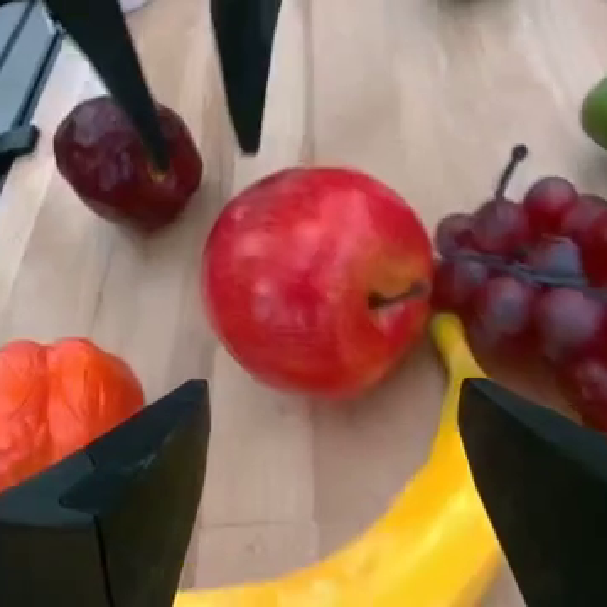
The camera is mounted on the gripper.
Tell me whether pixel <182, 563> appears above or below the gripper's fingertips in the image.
Below
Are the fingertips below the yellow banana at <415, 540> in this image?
No
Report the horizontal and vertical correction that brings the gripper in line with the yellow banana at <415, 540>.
2.6 centimeters to the right; 5.5 centimeters down
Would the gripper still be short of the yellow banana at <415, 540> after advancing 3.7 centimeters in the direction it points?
No
